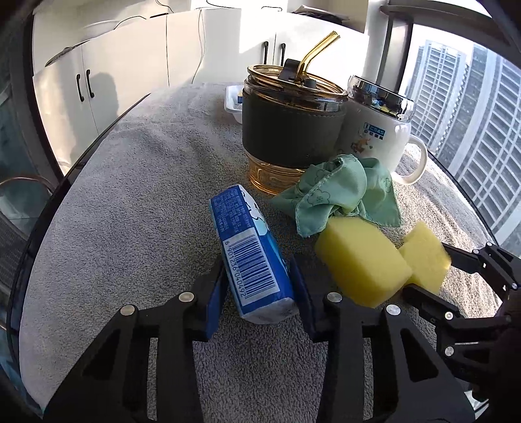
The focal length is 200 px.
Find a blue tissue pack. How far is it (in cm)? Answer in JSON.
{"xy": [249, 257], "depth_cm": 9.8}
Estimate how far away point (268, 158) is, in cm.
15.8
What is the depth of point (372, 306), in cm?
9.5
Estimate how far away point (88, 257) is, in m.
0.126
